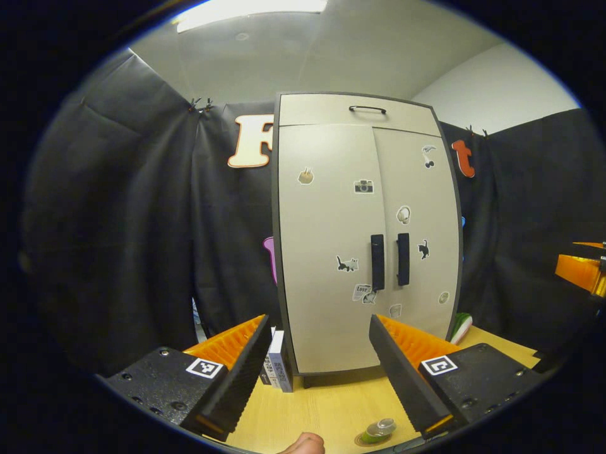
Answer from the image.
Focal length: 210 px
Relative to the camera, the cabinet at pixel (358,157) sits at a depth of 44.8 cm.
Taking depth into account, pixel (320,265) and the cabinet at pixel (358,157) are 30.2 cm apart.
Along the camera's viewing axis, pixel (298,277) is 43.4 cm out.
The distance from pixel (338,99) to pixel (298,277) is 56.1 cm.
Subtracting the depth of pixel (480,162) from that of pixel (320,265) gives -37.3 cm.
